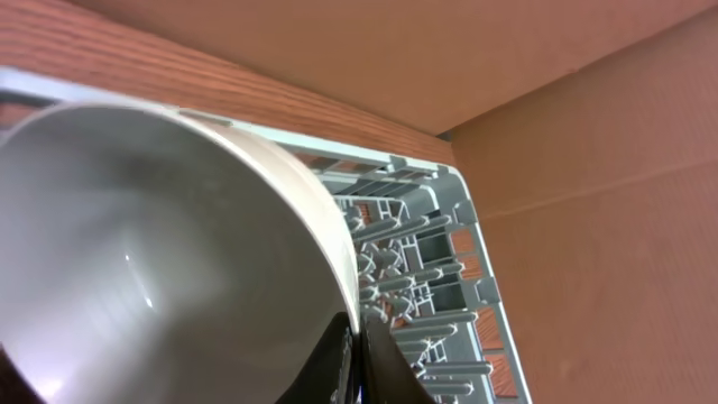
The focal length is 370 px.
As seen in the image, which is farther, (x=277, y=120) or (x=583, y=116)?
(x=583, y=116)

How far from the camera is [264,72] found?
1.284ft

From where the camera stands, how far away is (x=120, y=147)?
100mm

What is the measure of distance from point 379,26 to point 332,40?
50 millimetres

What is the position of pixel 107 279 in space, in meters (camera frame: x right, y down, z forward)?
(-0.083, 0.026, 0.120)

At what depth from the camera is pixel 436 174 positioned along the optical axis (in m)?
0.412

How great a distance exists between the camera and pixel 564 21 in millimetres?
444

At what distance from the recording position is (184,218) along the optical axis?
0.428ft

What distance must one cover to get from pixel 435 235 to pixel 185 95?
0.309 metres

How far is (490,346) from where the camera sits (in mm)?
416

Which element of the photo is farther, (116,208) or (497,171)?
(497,171)

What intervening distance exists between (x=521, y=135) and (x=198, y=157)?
62.0 centimetres

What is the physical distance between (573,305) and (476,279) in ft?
0.865

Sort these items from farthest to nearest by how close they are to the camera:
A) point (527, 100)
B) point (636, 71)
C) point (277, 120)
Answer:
point (527, 100)
point (636, 71)
point (277, 120)

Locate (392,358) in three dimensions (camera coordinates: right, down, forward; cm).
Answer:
(0.7, 3.0, 6.9)

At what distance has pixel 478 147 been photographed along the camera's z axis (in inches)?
26.38

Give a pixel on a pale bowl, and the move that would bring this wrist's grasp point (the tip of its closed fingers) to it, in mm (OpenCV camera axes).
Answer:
(147, 258), offset (-74, -14, 34)

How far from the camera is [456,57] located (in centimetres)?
45.8
